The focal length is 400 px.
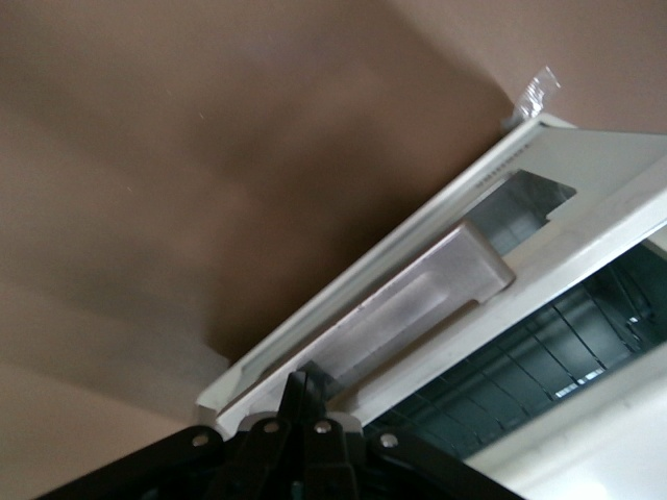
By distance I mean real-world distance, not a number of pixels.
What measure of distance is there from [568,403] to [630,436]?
0.024 m

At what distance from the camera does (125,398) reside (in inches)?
15.14

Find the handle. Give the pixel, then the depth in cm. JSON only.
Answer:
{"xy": [417, 302], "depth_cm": 15.1}

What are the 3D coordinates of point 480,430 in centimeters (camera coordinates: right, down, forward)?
(8.8, 11.2, 24.7)

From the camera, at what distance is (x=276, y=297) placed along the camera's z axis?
0.351 metres

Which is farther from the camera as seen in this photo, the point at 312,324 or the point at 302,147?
the point at 312,324

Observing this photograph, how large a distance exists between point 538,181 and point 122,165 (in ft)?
0.843

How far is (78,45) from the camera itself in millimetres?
217

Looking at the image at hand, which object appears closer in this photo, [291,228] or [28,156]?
[28,156]

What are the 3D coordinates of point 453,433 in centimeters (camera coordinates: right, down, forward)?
(7.2, 11.4, 24.8)

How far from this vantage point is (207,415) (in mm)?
314

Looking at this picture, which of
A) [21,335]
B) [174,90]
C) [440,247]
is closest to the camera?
[440,247]

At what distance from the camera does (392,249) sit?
0.298m

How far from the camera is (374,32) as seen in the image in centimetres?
24.4

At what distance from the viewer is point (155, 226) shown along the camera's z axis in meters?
0.289

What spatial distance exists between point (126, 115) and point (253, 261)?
5.40 inches

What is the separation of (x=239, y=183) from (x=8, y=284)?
0.608 ft

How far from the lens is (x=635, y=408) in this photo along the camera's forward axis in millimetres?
145
